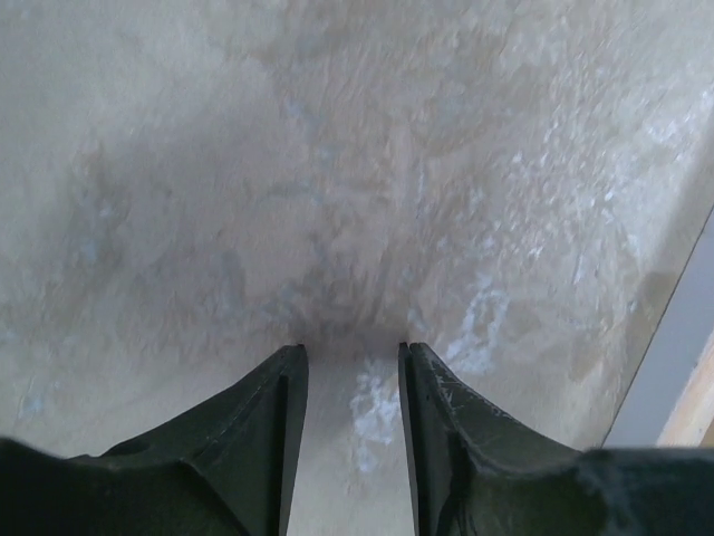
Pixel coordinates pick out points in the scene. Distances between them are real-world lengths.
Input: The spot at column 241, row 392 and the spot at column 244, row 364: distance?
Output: 5.4 cm
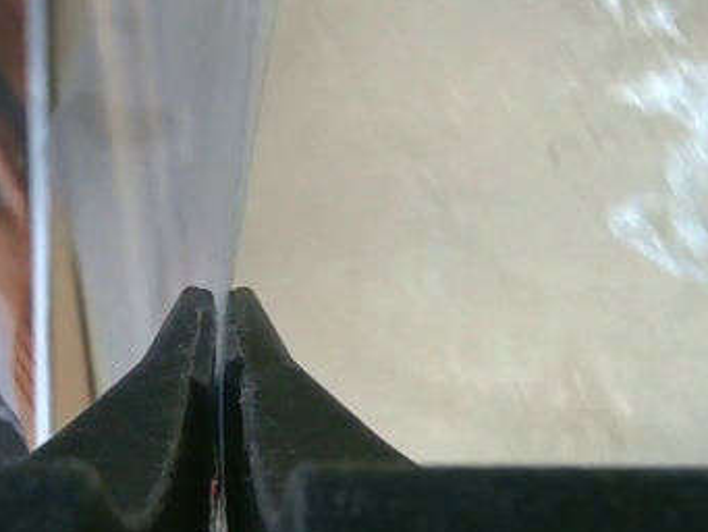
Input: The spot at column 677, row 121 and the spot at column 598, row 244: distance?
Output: 4.3 cm
